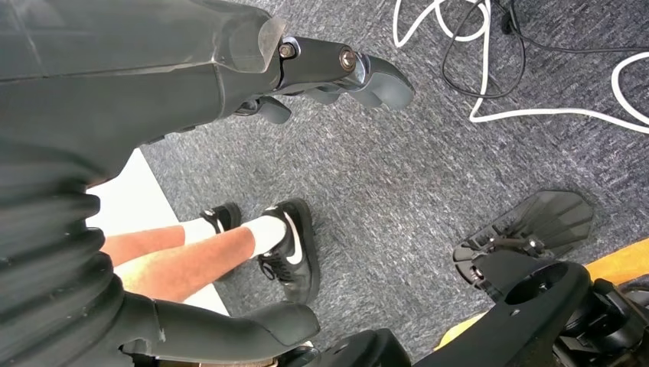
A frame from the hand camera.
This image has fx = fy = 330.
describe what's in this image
A dark robot hand is seen over a grey carpet, with a person's legs in white socks and black sneakers, white and black cables at the top right, and black mechanical parts at the bottom right.

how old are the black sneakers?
Can't tell the age of the sneakers from a photo.

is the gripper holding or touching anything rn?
Nothing, it looks empty

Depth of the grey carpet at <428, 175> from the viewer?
0.647 meters

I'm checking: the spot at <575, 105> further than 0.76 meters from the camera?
no

